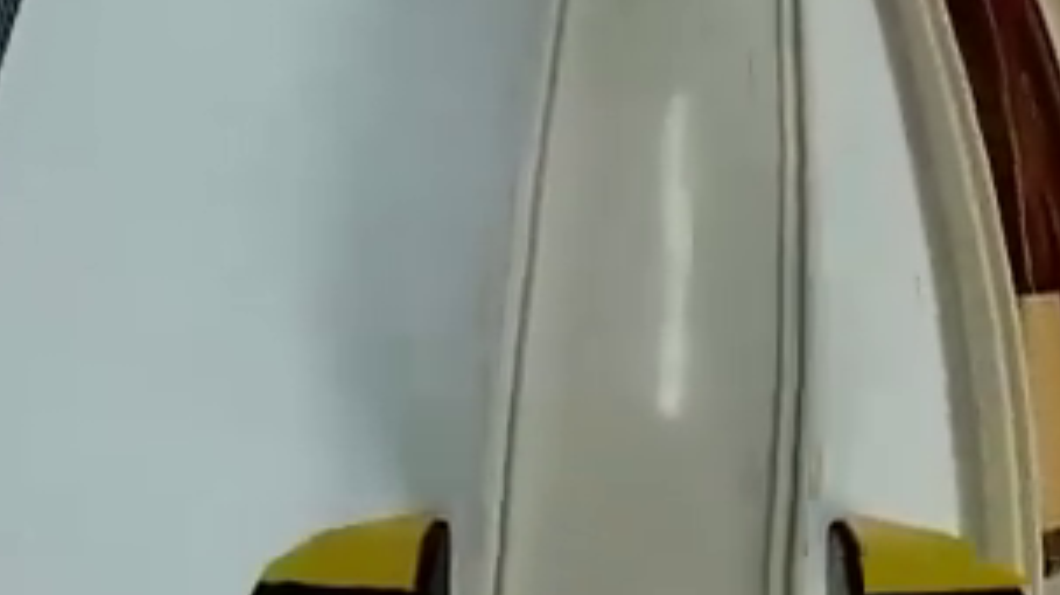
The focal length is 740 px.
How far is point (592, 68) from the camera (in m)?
0.153
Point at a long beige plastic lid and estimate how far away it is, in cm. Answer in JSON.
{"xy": [641, 509], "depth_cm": 12.3}
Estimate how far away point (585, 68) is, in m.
0.153
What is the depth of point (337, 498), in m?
0.125
